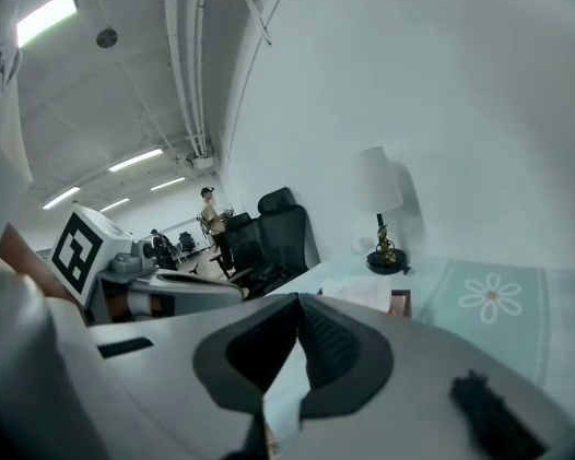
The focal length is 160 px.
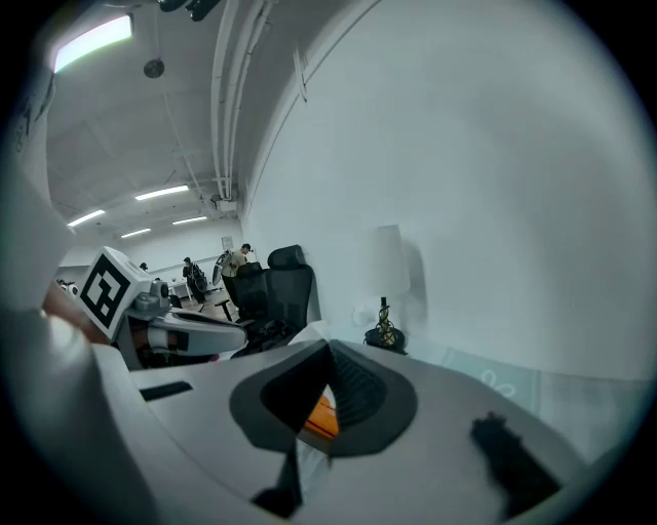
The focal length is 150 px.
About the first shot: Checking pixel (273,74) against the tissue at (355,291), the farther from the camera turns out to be pixel (273,74).
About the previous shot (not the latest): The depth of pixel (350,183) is 26 inches.
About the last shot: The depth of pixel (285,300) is 46 inches.
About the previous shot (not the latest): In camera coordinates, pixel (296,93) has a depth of 27 inches.
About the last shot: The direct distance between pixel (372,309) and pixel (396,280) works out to 12 inches.
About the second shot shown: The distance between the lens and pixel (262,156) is 62 inches.
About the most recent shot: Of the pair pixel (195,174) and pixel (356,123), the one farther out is pixel (195,174).
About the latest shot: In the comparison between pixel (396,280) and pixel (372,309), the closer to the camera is pixel (396,280).
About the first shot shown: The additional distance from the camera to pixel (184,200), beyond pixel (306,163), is 146 inches.
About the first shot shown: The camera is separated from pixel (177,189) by 179 inches.
